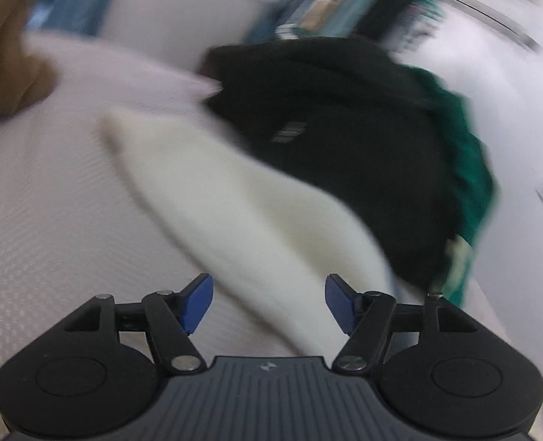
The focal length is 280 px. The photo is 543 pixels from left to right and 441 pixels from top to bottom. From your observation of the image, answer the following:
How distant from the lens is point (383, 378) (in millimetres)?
52

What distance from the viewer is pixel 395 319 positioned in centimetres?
8.6

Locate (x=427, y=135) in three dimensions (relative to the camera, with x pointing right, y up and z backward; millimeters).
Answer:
(196, 104, -299)

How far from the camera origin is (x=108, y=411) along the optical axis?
0.038 m

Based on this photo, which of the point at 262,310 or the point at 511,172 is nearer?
the point at 262,310

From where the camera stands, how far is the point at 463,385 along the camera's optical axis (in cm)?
4.3

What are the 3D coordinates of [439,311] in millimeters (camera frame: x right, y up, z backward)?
(58, -32, -80)

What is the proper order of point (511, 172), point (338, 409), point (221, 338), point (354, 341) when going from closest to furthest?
1. point (338, 409)
2. point (354, 341)
3. point (221, 338)
4. point (511, 172)

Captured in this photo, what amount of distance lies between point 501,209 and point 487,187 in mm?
1407

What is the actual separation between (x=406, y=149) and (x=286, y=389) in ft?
1.022

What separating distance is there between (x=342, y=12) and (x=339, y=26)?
7.4 cm

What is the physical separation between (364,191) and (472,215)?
0.173m

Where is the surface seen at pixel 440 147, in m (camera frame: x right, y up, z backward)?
(0.220, 0.092, -0.305)

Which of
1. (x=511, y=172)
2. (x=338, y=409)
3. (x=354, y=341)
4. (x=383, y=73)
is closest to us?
(x=338, y=409)

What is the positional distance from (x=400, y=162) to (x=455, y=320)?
0.257 metres

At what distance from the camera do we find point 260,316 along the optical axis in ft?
0.647

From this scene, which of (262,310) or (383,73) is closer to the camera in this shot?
(262,310)

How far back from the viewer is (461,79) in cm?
139.9

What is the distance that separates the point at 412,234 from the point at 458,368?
0.281 meters

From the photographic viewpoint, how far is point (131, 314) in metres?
0.085

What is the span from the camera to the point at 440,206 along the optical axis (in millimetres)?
299

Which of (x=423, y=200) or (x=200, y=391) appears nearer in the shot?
(x=200, y=391)

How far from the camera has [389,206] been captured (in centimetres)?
29.6
